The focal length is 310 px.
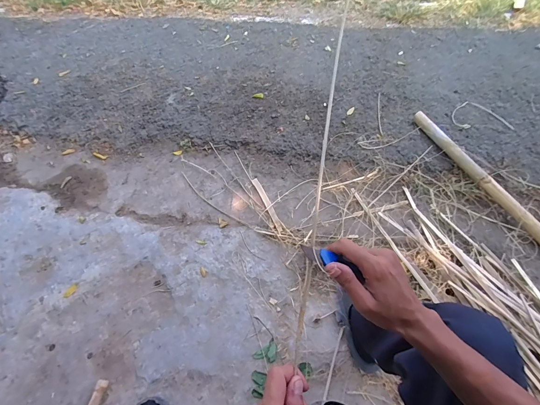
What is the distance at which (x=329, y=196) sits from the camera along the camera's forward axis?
1.25m

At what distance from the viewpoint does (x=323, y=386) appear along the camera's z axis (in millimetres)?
863

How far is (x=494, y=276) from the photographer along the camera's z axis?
104.8cm

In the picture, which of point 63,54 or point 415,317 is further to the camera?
point 63,54

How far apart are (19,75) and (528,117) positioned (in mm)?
2602

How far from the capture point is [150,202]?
1.26 m

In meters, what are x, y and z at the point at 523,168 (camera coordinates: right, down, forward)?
(1.072, -0.145, 1.309)

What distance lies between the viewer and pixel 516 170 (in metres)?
1.30

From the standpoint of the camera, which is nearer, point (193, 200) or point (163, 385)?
point (163, 385)

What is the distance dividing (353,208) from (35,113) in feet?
5.12

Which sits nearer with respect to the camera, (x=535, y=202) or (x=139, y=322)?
(x=139, y=322)

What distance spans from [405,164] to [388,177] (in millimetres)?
100

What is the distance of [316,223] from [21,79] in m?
1.74

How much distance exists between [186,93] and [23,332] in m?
1.18

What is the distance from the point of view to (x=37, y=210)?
1.24m

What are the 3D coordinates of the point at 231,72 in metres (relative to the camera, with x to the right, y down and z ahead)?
(-0.210, -0.702, 1.648)

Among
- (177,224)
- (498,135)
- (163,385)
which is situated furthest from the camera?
(498,135)

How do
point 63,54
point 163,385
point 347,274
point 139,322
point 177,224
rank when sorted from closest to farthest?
point 347,274 < point 163,385 < point 139,322 < point 177,224 < point 63,54

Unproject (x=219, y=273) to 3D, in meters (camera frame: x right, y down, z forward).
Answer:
(-0.178, 0.248, 1.072)

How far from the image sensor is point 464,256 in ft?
3.53

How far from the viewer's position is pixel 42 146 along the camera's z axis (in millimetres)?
1432

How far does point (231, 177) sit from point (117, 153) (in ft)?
1.80

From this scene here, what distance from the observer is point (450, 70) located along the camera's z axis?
1.67 meters
